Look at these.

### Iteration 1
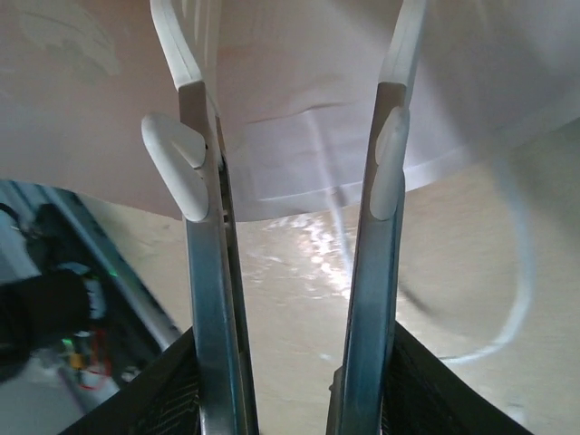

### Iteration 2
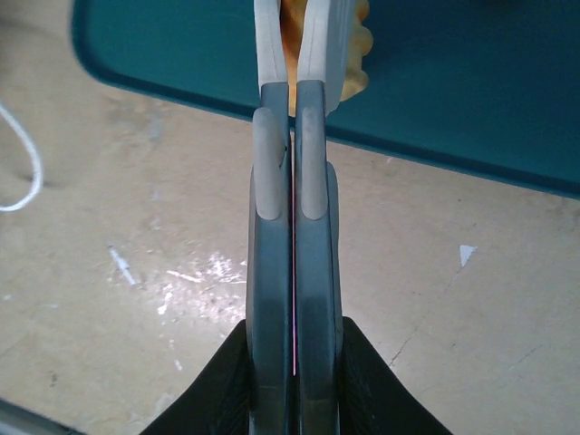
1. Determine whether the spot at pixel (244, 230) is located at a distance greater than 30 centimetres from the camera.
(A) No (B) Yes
A
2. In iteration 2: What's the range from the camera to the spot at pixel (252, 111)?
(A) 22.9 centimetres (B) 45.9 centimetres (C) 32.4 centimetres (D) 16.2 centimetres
A
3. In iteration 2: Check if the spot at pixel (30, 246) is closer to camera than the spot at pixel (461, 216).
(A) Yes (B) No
B

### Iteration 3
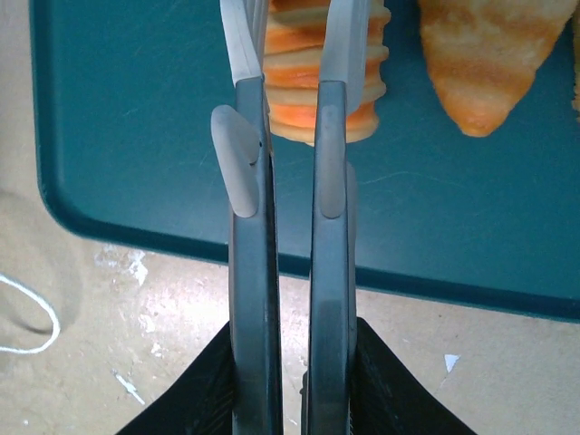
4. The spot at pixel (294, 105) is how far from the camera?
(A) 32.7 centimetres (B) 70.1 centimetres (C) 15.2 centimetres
C
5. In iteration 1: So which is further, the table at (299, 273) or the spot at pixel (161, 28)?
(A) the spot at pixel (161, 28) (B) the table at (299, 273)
B
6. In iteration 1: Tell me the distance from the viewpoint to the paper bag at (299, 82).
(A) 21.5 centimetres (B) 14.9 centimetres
A
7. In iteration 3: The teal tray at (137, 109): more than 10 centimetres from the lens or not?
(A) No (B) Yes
B
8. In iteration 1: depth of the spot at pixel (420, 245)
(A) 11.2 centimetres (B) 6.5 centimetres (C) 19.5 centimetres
C
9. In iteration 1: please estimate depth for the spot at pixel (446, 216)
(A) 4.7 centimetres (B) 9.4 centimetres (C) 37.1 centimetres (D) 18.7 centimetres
D
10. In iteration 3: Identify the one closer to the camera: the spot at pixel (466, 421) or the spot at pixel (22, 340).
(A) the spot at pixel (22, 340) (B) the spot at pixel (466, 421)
B
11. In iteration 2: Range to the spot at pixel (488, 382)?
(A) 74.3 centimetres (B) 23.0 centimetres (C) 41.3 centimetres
B
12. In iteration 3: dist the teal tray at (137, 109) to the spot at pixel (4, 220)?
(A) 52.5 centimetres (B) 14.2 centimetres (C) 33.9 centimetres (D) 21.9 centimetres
B
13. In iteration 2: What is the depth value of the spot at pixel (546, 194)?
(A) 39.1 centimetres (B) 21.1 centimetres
B
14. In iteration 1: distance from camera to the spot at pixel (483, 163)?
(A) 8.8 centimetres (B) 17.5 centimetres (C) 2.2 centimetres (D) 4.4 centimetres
B
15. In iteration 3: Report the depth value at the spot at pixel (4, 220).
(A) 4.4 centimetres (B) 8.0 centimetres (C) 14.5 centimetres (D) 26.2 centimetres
D
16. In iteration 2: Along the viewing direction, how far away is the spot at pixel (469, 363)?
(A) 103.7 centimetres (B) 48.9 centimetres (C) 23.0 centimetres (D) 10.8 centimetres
C
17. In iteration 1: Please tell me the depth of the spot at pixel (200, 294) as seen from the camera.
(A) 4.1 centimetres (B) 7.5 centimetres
B
